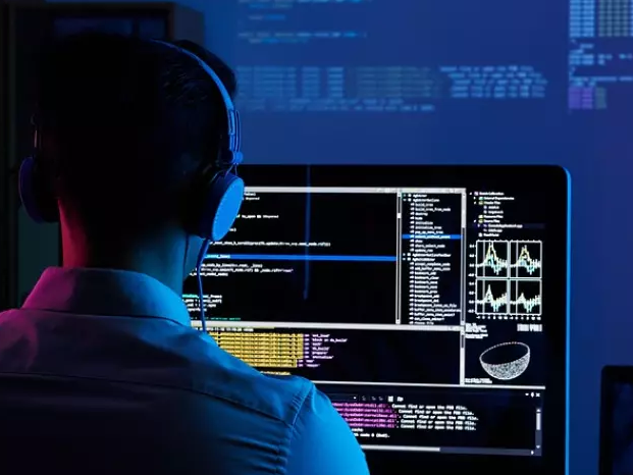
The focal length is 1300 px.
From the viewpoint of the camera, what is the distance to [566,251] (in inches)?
78.4

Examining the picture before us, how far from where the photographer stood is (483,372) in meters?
2.01

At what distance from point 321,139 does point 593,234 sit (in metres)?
0.74

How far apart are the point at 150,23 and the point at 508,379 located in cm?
168

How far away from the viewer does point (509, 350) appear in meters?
2.00

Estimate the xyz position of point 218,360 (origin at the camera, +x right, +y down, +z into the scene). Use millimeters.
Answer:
(-91, 114, 1211)

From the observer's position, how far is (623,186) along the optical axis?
3.32m

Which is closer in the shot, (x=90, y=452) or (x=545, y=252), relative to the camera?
(x=90, y=452)

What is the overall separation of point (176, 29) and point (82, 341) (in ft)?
6.45

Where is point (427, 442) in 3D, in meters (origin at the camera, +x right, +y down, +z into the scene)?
(0.17, 0.31, 2.01)

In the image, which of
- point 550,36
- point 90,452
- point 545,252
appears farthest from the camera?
point 550,36

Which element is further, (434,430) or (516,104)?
(516,104)

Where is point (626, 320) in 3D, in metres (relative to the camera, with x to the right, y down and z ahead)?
(0.78, 0.21, 3.34)

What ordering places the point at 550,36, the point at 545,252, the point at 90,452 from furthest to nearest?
the point at 550,36 → the point at 545,252 → the point at 90,452

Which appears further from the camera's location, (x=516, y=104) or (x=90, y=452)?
(x=516, y=104)

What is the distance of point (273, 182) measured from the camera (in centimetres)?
206

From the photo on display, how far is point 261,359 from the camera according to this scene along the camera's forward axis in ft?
6.71

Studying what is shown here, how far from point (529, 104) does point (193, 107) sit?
2095 mm

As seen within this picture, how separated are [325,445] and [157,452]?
0.16 m

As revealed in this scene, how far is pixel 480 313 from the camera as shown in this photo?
6.58 feet

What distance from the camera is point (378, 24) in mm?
3360

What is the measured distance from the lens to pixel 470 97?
3.34 meters

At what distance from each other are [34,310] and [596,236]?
7.44 feet
